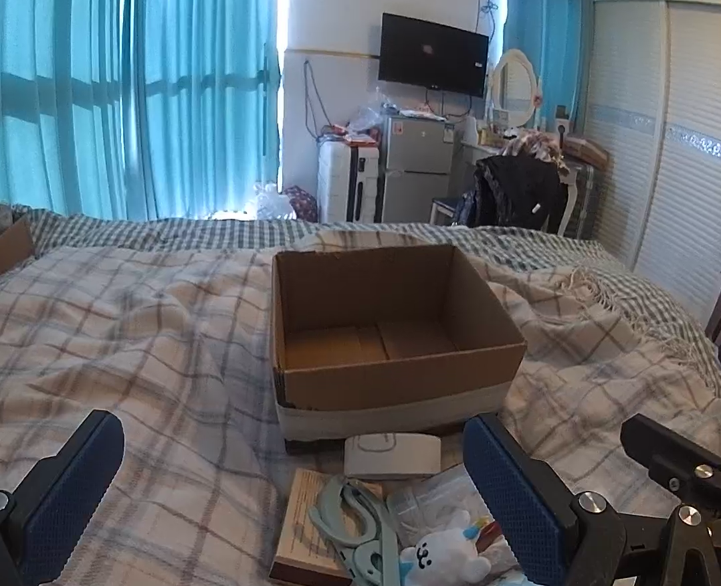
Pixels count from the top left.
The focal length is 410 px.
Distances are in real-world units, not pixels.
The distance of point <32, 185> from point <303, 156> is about 1.66 m.
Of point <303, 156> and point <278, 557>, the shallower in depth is point <278, 557>.
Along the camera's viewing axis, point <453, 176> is 2.43 m out.
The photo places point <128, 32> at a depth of 1.75 m.
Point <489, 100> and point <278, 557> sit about 2.76 m from each other.
